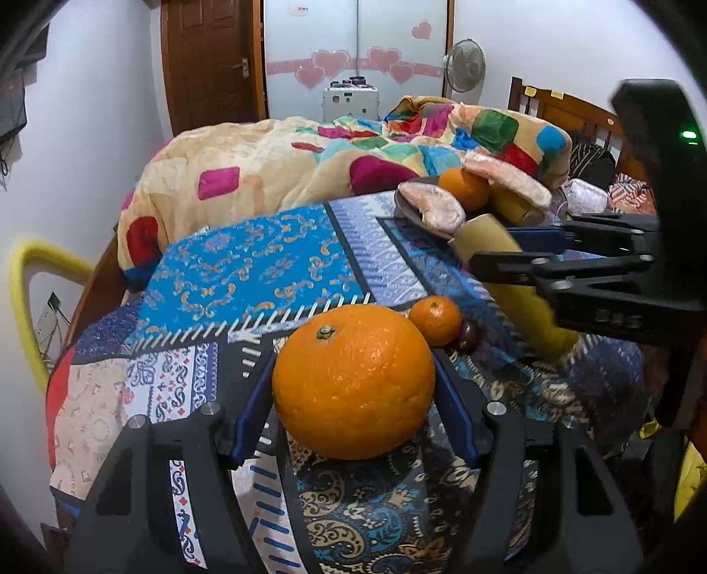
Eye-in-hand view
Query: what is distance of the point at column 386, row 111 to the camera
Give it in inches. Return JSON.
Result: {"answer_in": 71.4}
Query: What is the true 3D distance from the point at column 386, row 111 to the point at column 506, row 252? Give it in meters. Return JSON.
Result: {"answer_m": 2.158}
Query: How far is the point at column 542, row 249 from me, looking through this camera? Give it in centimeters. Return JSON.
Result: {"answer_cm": 14.7}
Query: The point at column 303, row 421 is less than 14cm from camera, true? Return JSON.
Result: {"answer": true}
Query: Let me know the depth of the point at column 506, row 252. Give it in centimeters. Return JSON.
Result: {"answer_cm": 13.1}
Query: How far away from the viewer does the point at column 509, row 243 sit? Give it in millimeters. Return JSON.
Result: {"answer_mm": 149}
